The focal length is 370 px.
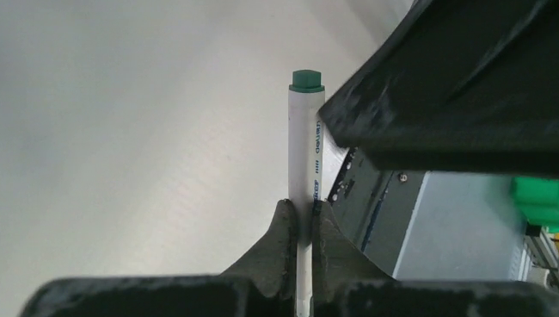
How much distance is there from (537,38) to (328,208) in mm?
81

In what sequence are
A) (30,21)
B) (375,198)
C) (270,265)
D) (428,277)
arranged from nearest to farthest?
1. (270,265)
2. (30,21)
3. (375,198)
4. (428,277)

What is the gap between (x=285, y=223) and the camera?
11.4 centimetres

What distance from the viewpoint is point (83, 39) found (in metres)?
0.201

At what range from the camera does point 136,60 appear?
0.715 ft

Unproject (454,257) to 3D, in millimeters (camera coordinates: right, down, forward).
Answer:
(234, 131, 471)

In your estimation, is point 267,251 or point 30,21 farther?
point 30,21

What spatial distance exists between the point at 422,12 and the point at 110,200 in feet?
0.599

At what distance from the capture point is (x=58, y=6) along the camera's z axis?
0.638 feet

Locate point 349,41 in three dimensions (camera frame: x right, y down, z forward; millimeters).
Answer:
(65, -108, 339)

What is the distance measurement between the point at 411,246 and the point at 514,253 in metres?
0.377

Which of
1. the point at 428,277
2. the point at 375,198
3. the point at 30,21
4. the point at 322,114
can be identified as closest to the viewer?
the point at 322,114

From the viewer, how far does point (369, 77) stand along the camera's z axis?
0.358 feet

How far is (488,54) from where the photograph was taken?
0.091 m

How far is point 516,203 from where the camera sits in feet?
2.062

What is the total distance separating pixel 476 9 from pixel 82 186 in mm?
195

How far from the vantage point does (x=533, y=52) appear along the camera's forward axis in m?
0.087

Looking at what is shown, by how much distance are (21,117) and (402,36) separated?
0.177 metres

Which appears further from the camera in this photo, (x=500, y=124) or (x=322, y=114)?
(x=322, y=114)

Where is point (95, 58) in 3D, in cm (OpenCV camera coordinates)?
(-9.7, -5.3, 20.4)

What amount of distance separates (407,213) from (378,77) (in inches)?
12.52

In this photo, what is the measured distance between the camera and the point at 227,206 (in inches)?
10.05

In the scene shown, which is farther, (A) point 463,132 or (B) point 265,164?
(B) point 265,164
